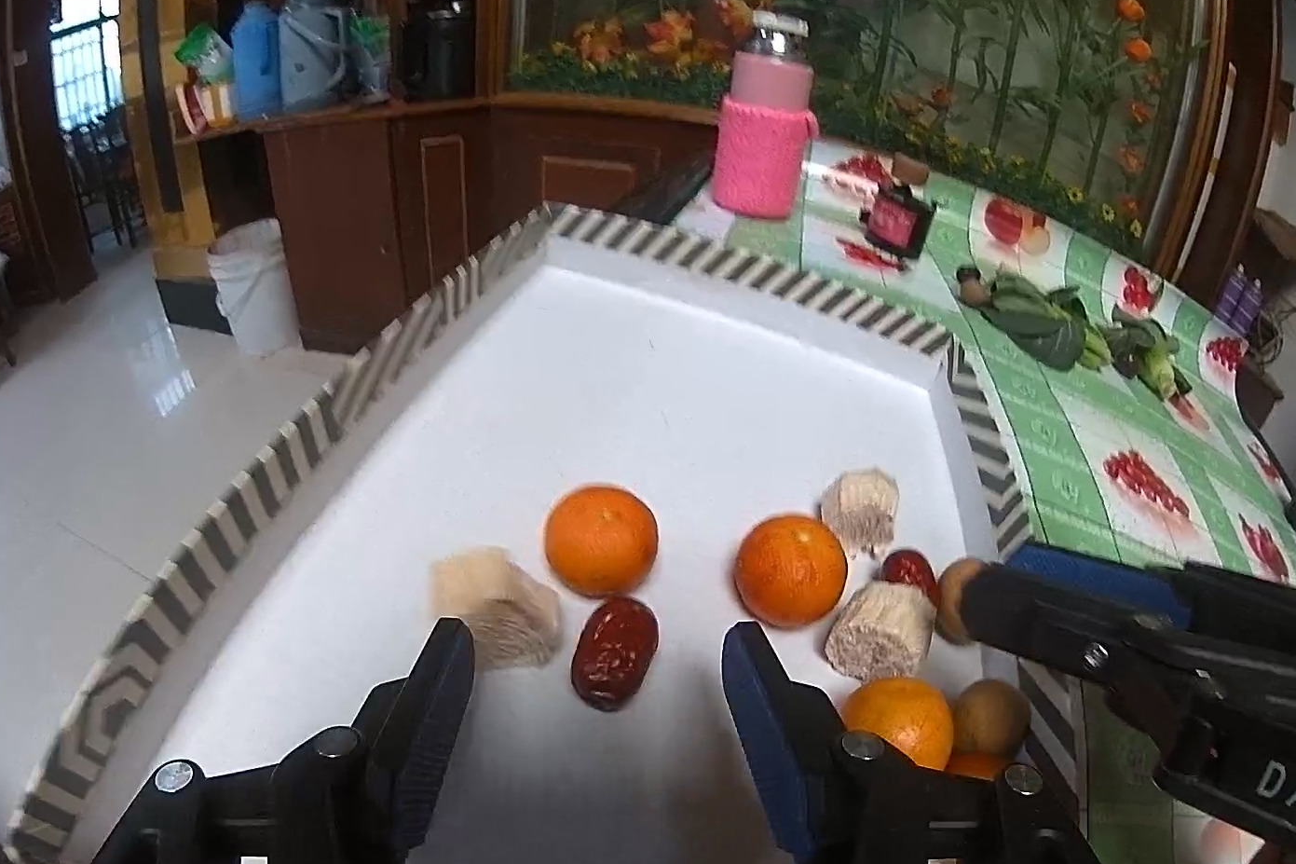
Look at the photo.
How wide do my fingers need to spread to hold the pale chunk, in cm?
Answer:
approx. 3.1 cm
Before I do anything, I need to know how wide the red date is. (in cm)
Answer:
approx. 1.8 cm
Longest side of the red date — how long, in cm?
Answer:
approx. 2.9 cm
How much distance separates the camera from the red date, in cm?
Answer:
approx. 13.1 cm
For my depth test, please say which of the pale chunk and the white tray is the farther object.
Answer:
the white tray
